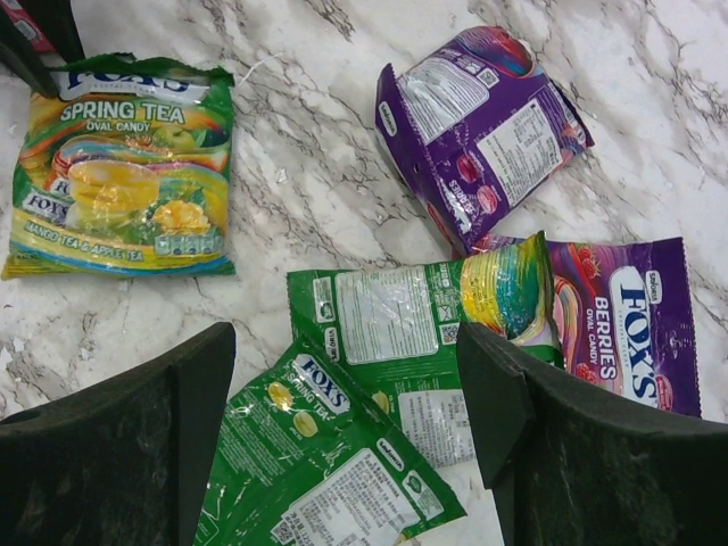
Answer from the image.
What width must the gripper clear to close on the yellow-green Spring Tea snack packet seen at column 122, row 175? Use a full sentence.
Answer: In reality, the yellow-green Spring Tea snack packet seen at column 122, row 175 is 4.7 in wide.
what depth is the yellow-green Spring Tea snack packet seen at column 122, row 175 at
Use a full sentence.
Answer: The z-distance from the camera to the yellow-green Spring Tea snack packet seen at column 122, row 175 is 10.3 in.
